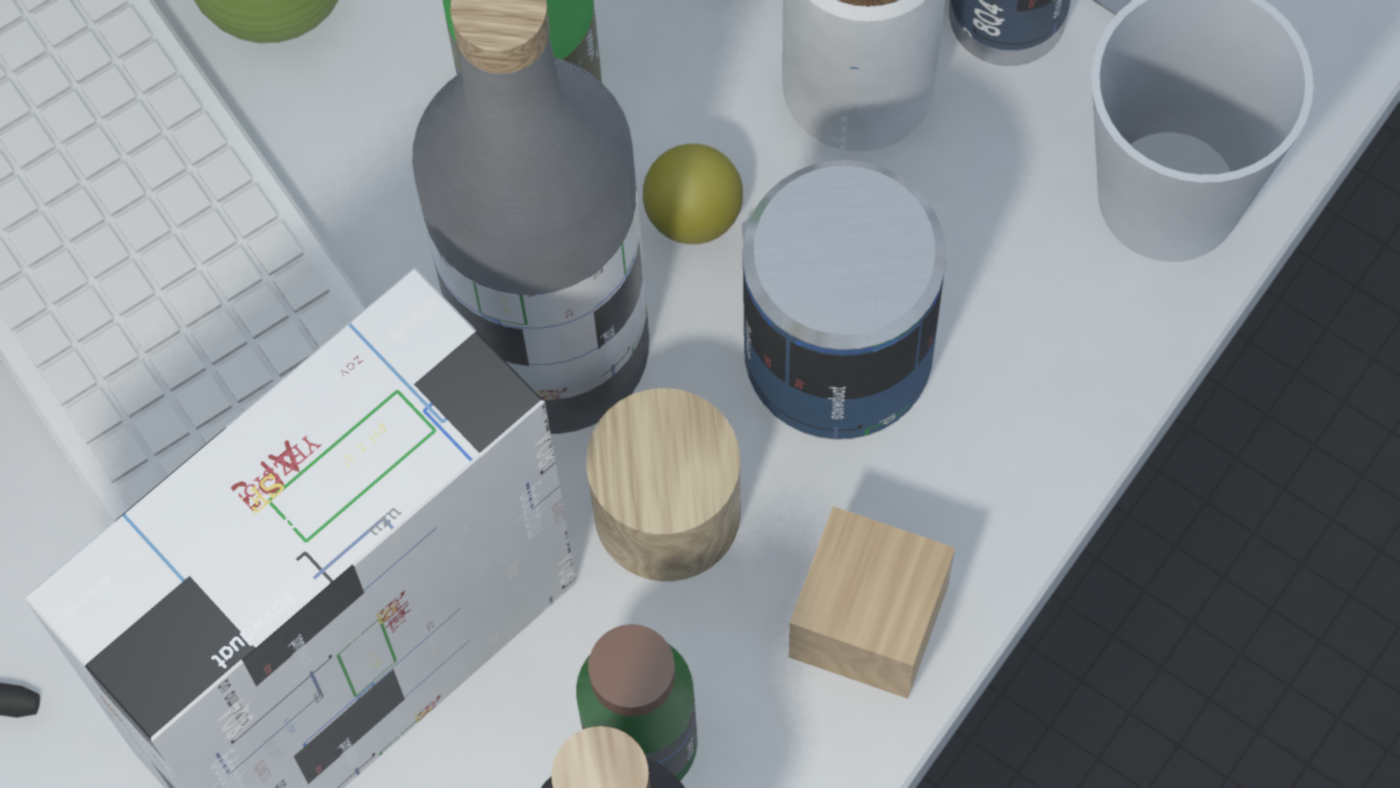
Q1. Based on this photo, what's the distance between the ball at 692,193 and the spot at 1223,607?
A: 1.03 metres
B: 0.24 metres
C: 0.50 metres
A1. A

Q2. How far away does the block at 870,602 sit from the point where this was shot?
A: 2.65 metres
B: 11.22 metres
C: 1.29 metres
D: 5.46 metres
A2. C

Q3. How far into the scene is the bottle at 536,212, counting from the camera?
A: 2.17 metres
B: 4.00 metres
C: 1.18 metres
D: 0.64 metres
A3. C

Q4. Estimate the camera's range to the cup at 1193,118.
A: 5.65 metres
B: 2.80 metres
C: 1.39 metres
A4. C

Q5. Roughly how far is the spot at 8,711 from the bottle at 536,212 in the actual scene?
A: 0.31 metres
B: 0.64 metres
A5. A

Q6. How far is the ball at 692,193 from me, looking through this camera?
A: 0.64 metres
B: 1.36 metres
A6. B

